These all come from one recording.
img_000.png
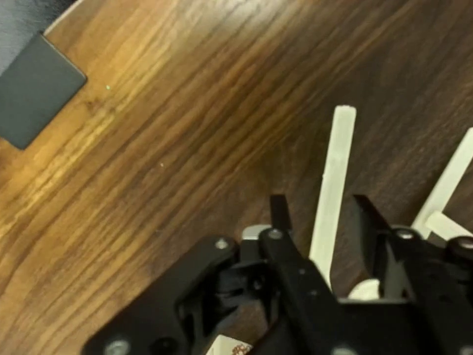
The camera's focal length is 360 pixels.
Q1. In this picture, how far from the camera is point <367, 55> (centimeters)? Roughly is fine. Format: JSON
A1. {"result_cm": 17}

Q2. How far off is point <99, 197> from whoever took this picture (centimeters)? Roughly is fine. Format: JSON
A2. {"result_cm": 19}

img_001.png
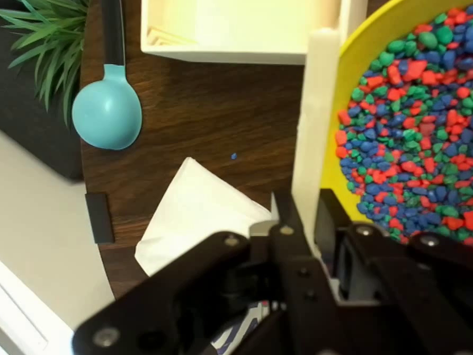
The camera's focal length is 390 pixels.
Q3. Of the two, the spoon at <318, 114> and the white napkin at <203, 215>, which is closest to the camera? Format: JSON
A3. {"result": "spoon"}

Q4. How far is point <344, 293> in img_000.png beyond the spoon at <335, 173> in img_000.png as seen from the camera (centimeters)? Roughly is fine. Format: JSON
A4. {"result_cm": 3}

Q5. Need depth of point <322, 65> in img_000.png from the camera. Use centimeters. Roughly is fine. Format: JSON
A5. {"result_cm": 17}

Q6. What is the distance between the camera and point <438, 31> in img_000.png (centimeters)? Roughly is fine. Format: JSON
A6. {"result_cm": 16}

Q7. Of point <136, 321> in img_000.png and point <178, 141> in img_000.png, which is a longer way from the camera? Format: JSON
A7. {"result": "point <178, 141> in img_000.png"}

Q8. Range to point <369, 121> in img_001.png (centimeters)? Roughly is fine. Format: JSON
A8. {"result_cm": 23}

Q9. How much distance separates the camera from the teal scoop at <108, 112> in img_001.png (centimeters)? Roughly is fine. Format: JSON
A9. {"result_cm": 32}

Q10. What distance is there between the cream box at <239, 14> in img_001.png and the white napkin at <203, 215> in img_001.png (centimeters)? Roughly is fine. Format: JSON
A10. {"result_cm": 16}

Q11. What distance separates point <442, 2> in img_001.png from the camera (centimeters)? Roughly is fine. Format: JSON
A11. {"result_cm": 19}

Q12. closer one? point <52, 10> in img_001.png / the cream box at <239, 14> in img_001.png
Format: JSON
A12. {"result": "cream box at <239, 14> in img_001.png"}

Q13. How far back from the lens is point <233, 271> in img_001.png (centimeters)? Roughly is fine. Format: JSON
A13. {"result_cm": 12}

